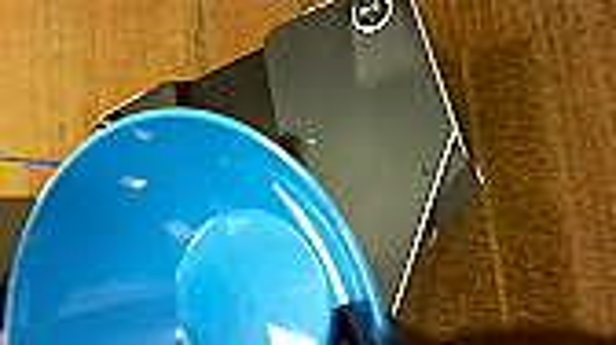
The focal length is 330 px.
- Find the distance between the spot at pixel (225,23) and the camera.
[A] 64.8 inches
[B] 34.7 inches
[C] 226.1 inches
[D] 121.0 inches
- B
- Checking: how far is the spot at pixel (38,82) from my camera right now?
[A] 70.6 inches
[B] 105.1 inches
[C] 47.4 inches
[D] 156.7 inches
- C
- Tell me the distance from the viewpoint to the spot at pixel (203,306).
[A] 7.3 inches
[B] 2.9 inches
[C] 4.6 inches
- A
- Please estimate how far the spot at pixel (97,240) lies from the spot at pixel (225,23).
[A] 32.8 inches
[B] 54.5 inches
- A
